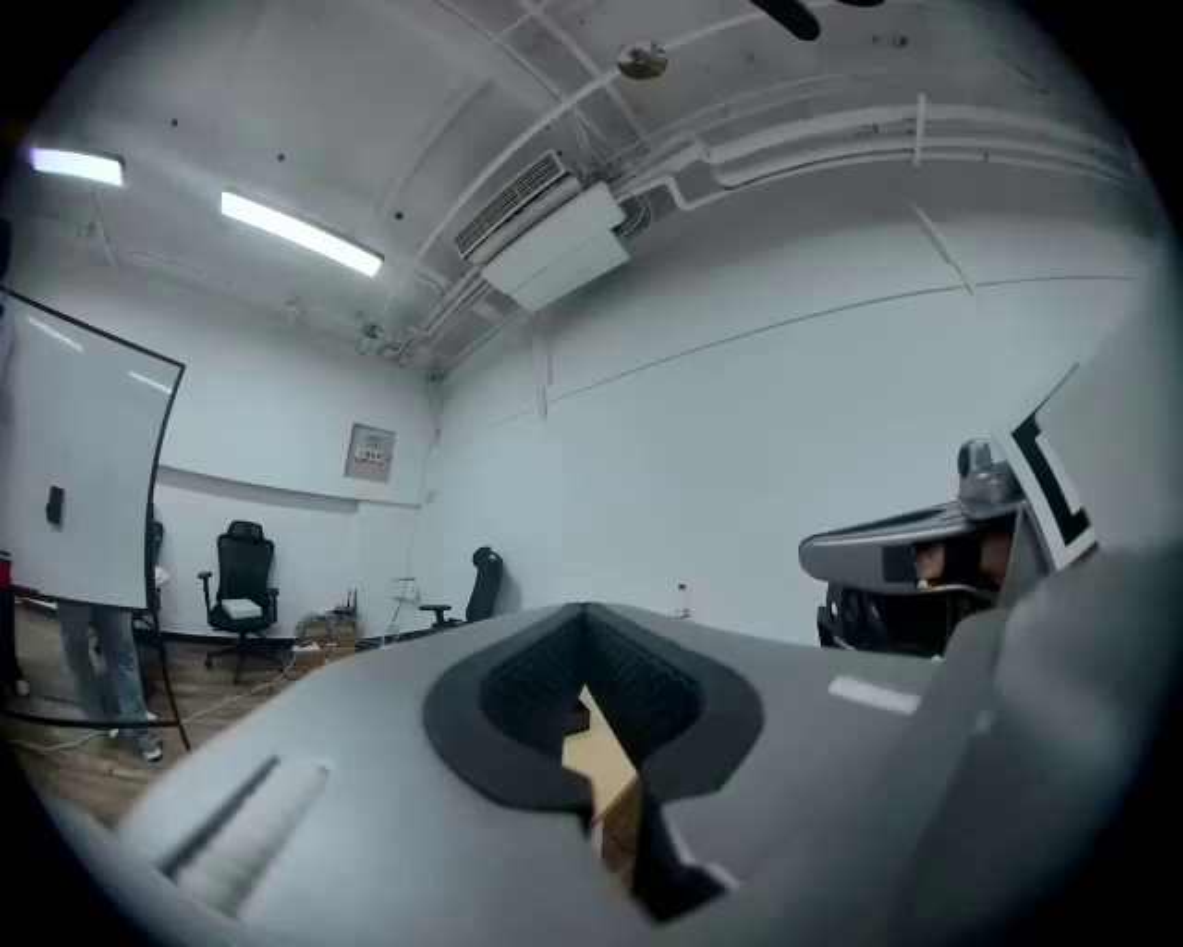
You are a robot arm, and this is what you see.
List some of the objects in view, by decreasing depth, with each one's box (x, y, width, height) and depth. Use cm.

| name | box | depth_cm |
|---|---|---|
| grey electrical panel | [346, 424, 50, 59] | 258.0 |
| black office chair | [420, 546, 85, 85] | 192.1 |
| white air conditioner | [457, 152, 171, 159] | 145.8 |

